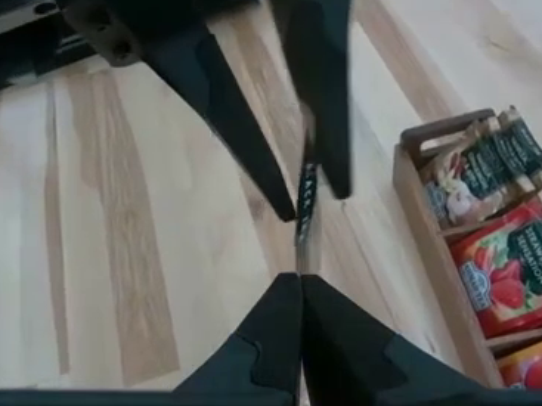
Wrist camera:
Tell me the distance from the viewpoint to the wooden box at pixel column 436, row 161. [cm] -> 37.6 centimeters.
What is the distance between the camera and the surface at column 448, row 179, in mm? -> 362 millimeters.
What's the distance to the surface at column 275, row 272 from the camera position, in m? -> 0.392 meters.
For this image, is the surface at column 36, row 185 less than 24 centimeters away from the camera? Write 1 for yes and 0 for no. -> 0
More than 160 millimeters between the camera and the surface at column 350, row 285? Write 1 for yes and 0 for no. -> 1
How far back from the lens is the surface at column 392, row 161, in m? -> 0.427 meters.
